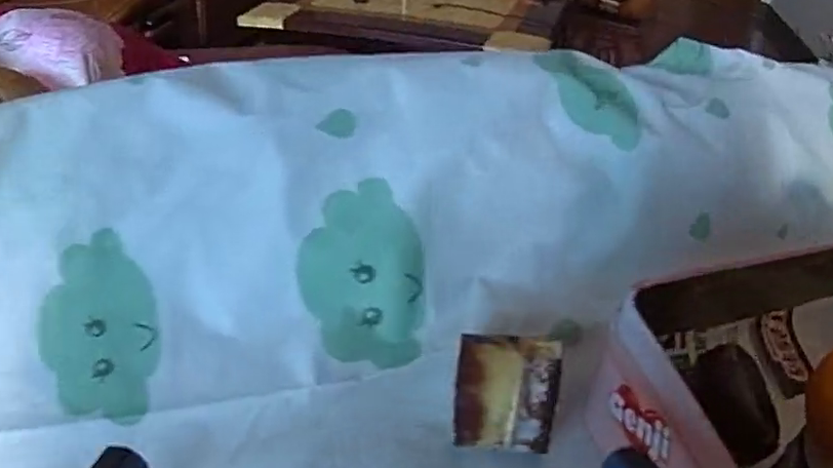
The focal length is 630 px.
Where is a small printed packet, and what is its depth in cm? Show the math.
Pixel: (510, 393)
Endpoints: (503, 451), (510, 336)
Apparent size = sqrt((510 - 503)**2 + (451 - 336)**2) = 115 px
True size ~ 3.1 cm
Distance from the camera = focal length * true size / apparent size = 630 * 3.1 / 115 = 17.0 cm
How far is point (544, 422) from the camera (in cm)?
15.9
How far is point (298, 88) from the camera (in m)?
0.227
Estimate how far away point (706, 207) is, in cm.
24.3
